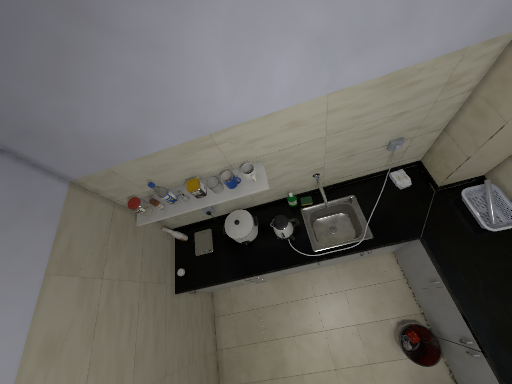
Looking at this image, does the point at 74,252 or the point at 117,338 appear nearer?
the point at 74,252

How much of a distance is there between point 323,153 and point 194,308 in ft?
5.972

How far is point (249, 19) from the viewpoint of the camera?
2.240 feet

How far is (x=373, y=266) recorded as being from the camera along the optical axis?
7.204ft

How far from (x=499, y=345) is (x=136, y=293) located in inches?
86.61

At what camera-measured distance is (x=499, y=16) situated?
819 millimetres

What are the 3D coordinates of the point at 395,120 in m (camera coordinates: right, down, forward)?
(0.814, -0.417, 1.249)

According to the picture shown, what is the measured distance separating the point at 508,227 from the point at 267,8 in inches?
74.72

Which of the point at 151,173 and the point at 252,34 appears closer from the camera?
the point at 252,34

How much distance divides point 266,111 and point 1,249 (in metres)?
1.232

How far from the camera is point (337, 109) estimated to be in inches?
42.99

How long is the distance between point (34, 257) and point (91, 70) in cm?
84.3

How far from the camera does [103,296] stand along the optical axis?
1.205 meters

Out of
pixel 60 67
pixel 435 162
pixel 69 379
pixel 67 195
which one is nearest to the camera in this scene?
pixel 60 67

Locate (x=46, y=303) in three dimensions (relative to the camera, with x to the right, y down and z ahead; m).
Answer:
(-0.925, 0.492, 0.945)

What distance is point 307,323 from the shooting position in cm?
213.1

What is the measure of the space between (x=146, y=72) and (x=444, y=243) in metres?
2.006

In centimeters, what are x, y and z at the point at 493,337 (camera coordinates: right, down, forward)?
(136.9, 83.9, 123.4)

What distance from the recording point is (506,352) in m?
1.196

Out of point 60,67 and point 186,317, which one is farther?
point 186,317

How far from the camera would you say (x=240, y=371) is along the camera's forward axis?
82.74 inches

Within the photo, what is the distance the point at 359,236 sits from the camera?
1.641 metres

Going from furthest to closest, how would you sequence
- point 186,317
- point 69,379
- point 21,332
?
1. point 186,317
2. point 69,379
3. point 21,332
